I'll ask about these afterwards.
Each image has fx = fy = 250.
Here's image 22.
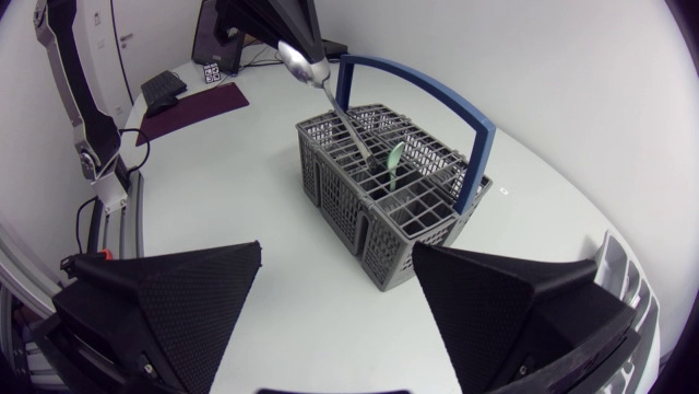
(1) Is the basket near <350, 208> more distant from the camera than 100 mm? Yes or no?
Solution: Yes
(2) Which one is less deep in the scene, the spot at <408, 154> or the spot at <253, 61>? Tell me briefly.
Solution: Pretty sure it's the spot at <408, 154>.
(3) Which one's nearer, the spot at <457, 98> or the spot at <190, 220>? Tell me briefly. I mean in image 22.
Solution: The spot at <457, 98> is the nearer one.
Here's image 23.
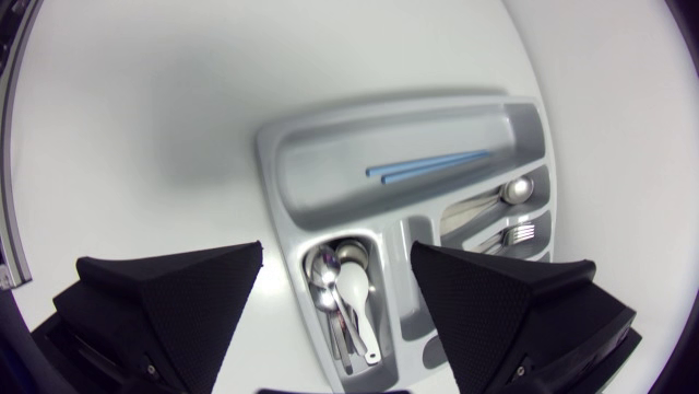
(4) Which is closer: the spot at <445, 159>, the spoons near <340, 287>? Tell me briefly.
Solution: The spoons near <340, 287> is closer.
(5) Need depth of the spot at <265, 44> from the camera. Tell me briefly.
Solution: Roughly 192 mm.
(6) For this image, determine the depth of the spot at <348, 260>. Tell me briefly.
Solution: The camera is 194 mm from the spot at <348, 260>.
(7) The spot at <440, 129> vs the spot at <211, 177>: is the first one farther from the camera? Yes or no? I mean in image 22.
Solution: Yes
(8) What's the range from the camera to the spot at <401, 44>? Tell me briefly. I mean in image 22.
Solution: I'd estimate 807 mm.
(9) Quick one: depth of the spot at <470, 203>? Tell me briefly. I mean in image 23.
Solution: It's 260 mm away.
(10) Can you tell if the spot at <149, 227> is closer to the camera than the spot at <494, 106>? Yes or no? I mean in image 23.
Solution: Yes
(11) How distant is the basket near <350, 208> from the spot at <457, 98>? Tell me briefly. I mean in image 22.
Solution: Estimated: 156 mm.
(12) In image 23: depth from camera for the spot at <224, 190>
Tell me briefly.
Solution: I'd estimate 182 mm.
